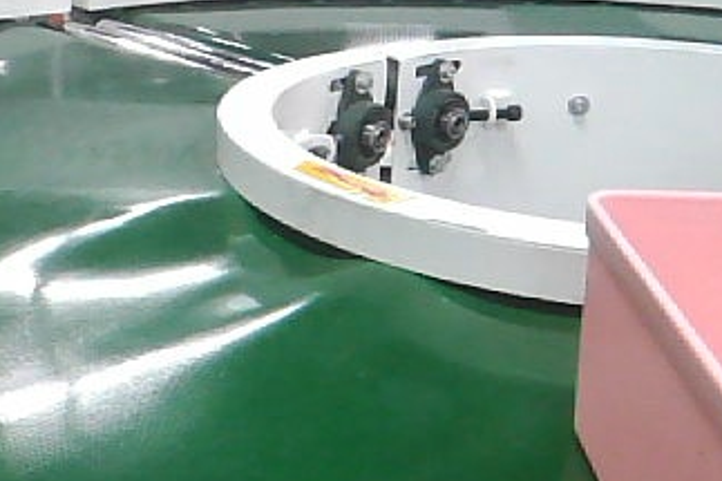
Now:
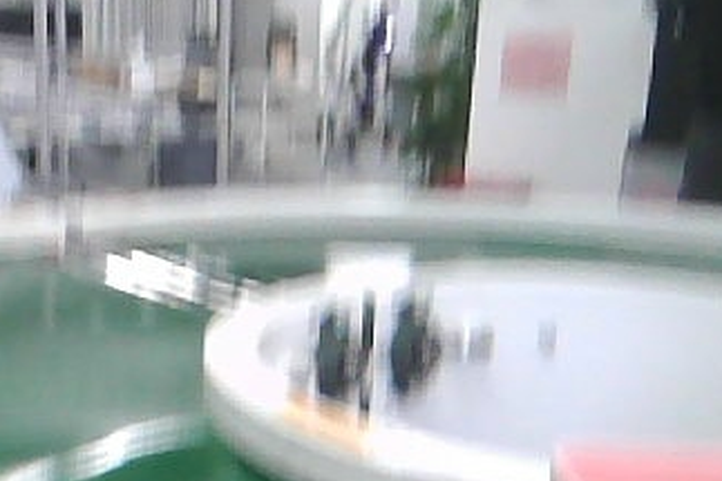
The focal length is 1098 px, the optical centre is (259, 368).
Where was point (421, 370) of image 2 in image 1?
[445, 135]
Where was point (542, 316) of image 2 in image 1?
[573, 85]
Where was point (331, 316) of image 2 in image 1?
[353, 82]
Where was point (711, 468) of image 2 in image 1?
out of view
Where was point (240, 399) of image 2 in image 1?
[258, 157]
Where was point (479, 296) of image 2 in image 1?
[508, 63]
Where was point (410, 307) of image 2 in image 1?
[435, 74]
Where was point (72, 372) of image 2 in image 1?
[83, 138]
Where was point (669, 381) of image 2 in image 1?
[703, 152]
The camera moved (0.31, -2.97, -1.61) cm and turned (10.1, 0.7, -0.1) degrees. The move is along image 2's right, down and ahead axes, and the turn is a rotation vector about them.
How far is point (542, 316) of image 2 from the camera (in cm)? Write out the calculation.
In image 1: (573, 85)
Lens distortion: small
Corrected for the turn = (573, 85) rotated by (-10.1, -0.7, 0.1) degrees = (550, 286)
Disparity in y = 286 − 316 = -30 px
Pixels from centre = 286 − 368 = -82 px
Depth = (focal length × move down − pixels from centre × move ahead) / disparity = (1098 × (-2.97) − (-82) × (-1.61)) / (-30) = (-3261.06 − 132.02) / (-30) = -3393.08 / (-30) = 113.1 cm
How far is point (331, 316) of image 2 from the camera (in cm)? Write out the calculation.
In image 1: (353, 82)
Lens distortion: small
Corrected for the turn = (353, 82) rotated by (-10.1, -0.7, 0.1) degrees = (337, 282)
Disparity in y = 282 − 316 = -34 px
Pixels from centre = 282 − 368 = -86 px
Depth = (focal length × move down − pixels from centre × move ahead) / disparity = (1098 × (-2.97) − (-86) × (-1.61)) / (-34) = (-3261.06 − 138.46) / (-34) = -3399.52 / (-34) = 100.0 cm
